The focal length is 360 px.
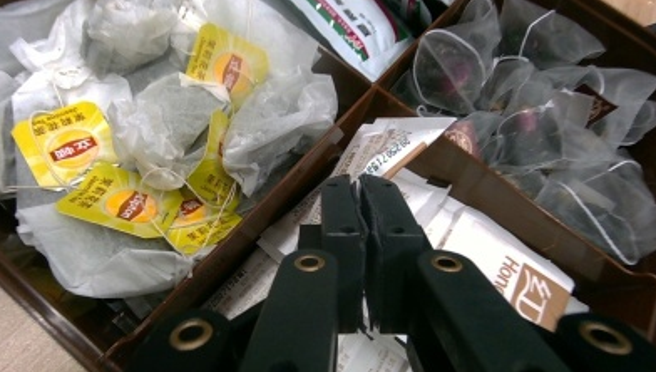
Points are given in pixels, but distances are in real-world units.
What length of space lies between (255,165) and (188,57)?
0.057 meters

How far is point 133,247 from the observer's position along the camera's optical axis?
0.362ft

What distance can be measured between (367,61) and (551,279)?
114mm

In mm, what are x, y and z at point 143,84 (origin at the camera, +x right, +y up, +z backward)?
(-74, 41, -142)

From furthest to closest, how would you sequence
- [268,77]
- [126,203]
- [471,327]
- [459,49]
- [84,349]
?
[459,49], [268,77], [126,203], [84,349], [471,327]

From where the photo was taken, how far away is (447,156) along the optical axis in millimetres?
149

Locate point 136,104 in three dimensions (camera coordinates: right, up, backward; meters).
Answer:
(-0.062, 0.026, -0.114)

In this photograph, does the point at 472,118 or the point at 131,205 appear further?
the point at 472,118

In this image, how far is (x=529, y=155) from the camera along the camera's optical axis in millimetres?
160

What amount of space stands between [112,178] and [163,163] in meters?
0.025

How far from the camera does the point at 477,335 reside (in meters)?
0.053

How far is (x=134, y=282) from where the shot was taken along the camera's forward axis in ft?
0.319

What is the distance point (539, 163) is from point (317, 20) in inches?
4.44

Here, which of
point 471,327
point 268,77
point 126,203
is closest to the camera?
point 471,327

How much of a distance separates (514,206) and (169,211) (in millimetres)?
131

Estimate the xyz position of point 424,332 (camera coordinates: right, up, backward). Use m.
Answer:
(0.019, -0.029, -0.072)

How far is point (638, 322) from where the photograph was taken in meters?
0.129

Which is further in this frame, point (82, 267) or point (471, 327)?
point (82, 267)

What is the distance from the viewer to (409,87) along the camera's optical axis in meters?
0.173

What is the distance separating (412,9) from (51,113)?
0.169 metres

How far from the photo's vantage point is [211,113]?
0.427 ft

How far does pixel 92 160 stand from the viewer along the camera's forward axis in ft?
0.409

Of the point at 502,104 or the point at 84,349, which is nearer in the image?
the point at 84,349
